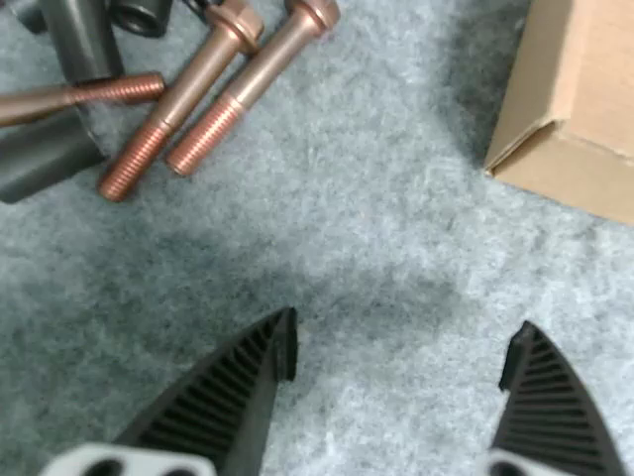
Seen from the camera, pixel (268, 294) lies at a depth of 5.3 in.
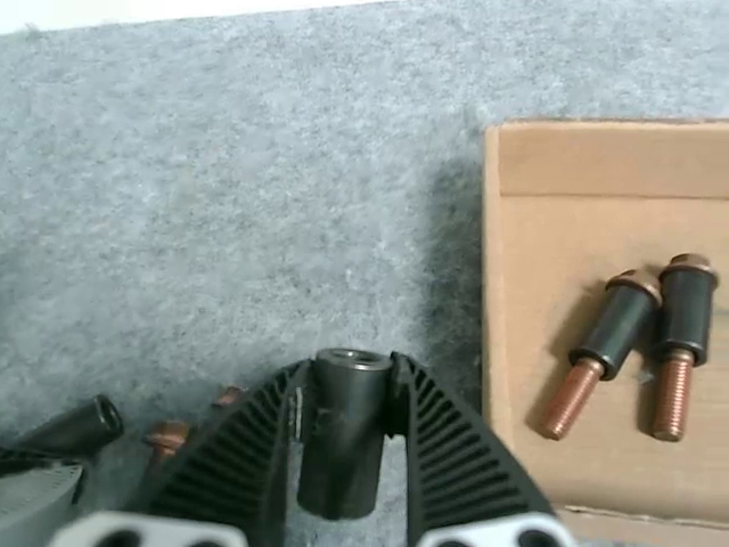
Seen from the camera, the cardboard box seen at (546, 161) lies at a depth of 9.1 in.
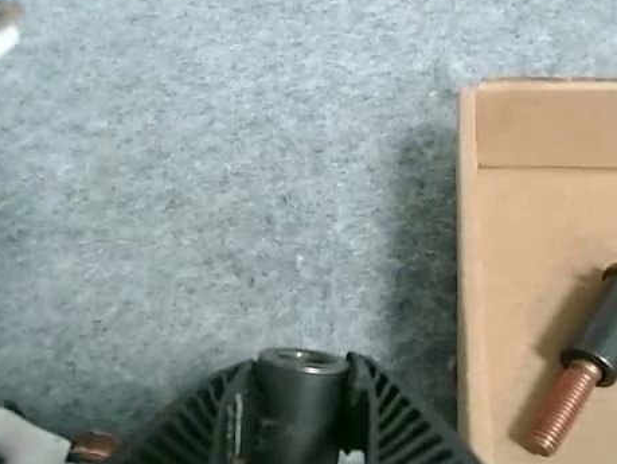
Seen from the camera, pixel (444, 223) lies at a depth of 9.1 in.
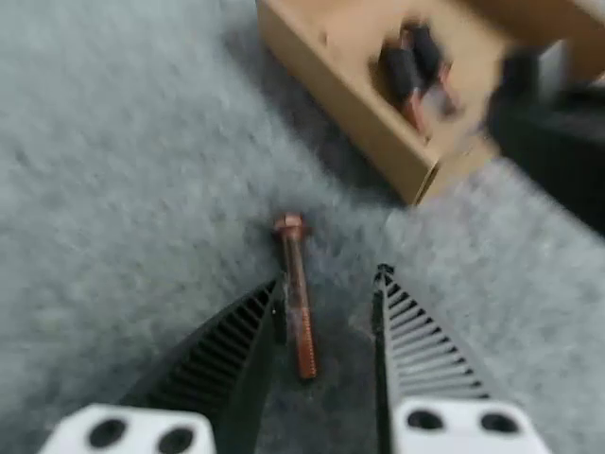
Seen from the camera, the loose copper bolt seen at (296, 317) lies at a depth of 7.7 in.
